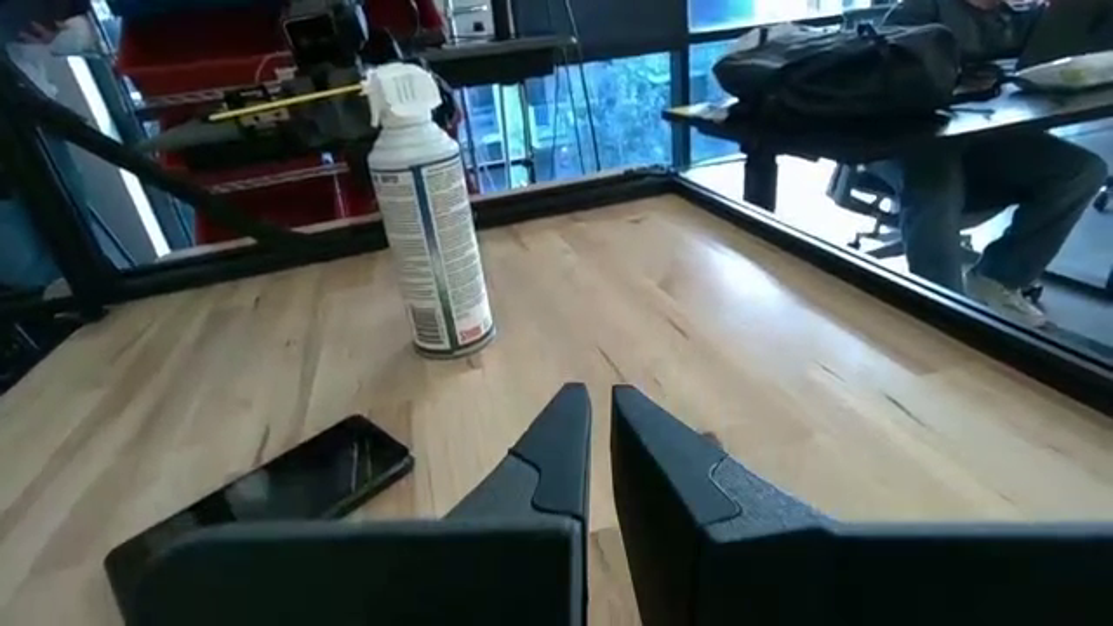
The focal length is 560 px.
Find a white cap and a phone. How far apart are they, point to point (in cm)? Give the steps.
White cap: pixel (400, 86), depth ≈ 38.2 cm
Phone: pixel (326, 477), depth ≈ 32.4 cm
Difference across the image ≈ 25.3 cm
Depth difference = 38.2 − 32.4 = 5.8 cm
Straight-line distance = √(difference across the image² + depth difference²) = √(25.3² + 5.8²) = 26.0 cm
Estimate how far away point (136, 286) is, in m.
0.660
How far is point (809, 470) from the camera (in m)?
0.294
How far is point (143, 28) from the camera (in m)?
1.832
